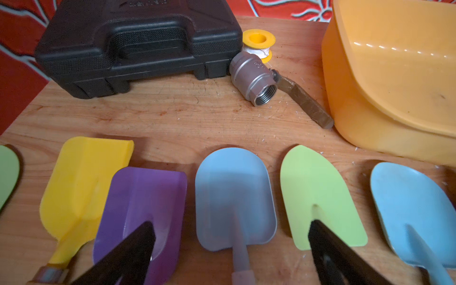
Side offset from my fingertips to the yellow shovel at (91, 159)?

Should be 5.5 inches to the left.

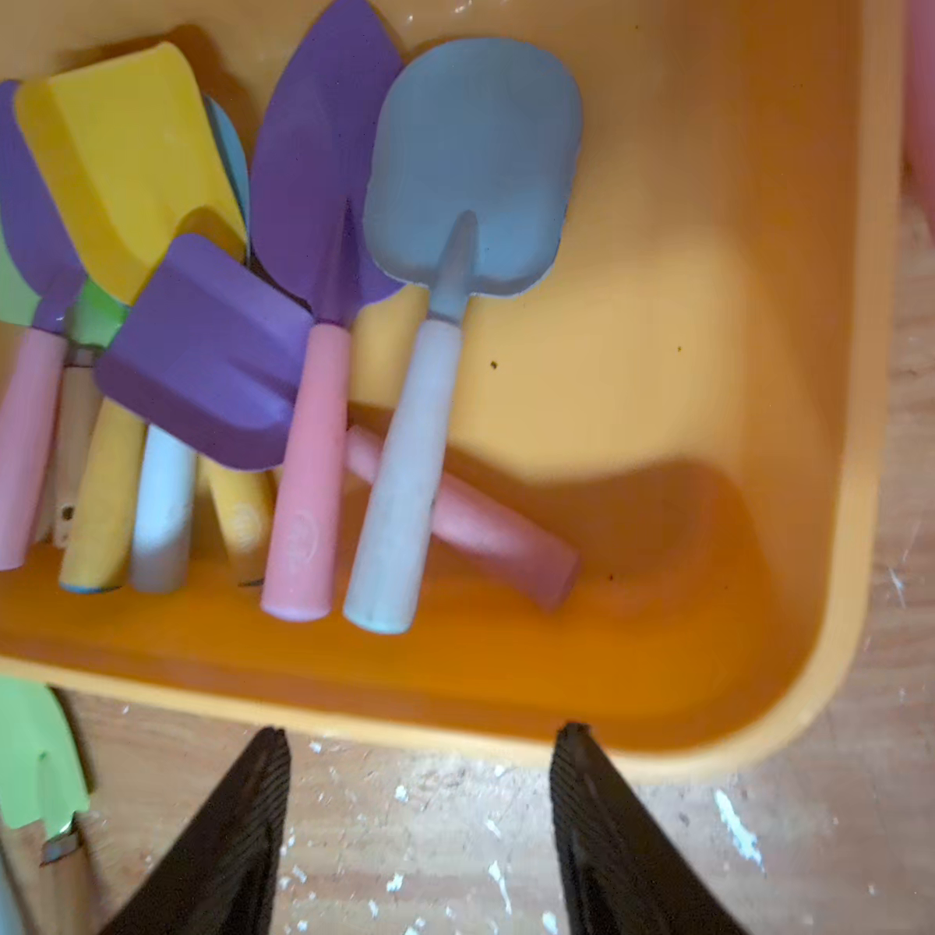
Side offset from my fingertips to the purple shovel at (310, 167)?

Should be 1.7 inches to the left.

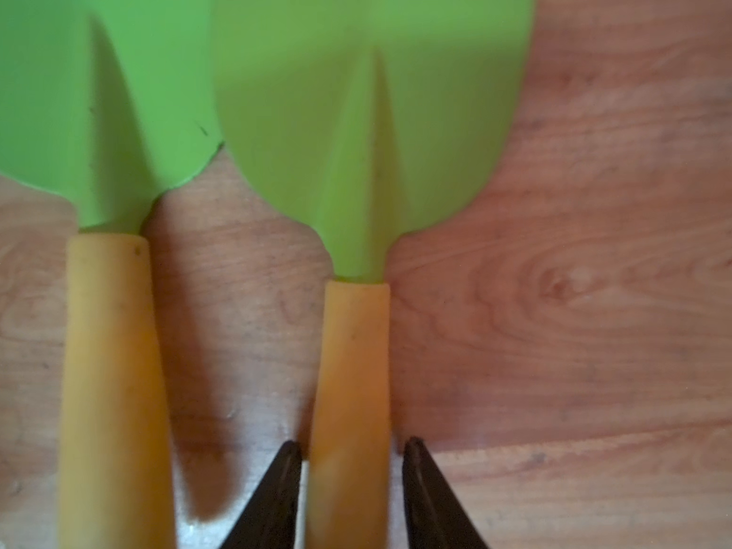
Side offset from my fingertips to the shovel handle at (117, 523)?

Should be 2.1 inches to the left.

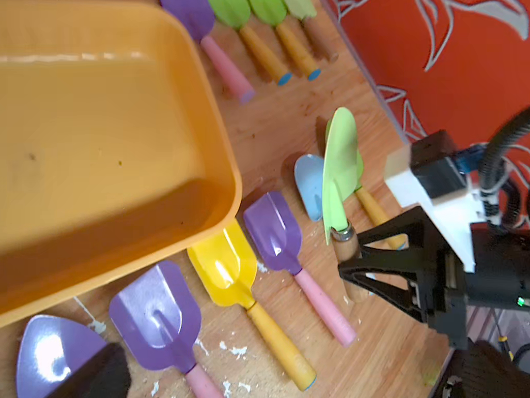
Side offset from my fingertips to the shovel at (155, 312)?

Should be 5.3 inches to the left.

